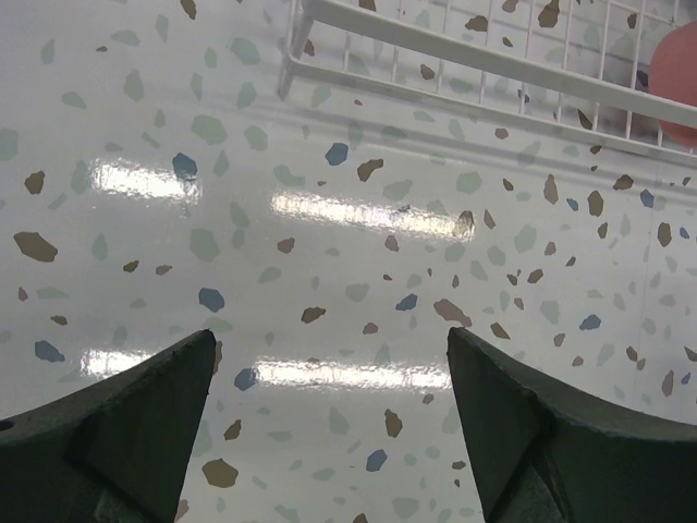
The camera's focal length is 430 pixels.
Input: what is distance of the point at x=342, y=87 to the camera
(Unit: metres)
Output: 0.260m
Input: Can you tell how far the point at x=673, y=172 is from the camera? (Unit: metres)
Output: 0.332m
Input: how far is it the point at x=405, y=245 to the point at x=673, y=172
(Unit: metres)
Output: 0.234m
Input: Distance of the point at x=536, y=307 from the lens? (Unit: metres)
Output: 0.302m
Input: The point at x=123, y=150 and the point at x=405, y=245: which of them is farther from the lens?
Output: the point at x=405, y=245
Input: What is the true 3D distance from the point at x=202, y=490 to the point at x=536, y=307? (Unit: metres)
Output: 0.248m
